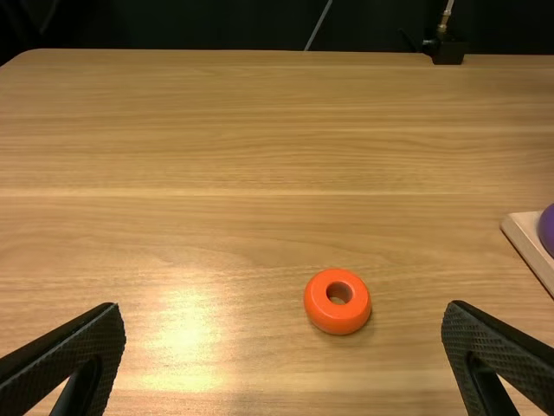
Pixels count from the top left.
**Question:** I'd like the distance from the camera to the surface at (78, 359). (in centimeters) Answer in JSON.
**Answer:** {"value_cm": 6.5}

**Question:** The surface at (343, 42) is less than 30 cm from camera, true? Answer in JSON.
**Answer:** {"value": false}

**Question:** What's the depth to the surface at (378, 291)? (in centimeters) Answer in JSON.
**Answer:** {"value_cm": 23.8}

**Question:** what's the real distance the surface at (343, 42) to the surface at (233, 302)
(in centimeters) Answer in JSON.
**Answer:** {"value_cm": 50.9}

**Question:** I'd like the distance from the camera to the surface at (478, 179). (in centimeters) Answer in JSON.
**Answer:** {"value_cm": 32.9}

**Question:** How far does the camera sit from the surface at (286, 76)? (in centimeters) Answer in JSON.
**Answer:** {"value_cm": 49.0}

